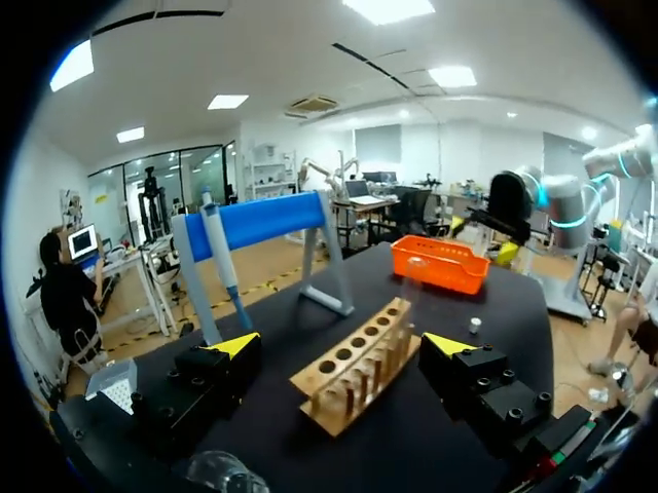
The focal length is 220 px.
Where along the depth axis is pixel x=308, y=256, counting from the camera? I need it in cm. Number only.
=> 52.1
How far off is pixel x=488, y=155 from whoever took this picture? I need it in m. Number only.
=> 3.568
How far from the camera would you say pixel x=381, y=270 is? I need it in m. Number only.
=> 0.690
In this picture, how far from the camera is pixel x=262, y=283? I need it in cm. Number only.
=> 225.1
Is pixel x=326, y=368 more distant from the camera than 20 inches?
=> No
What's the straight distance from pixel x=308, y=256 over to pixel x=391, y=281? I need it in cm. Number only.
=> 25.5
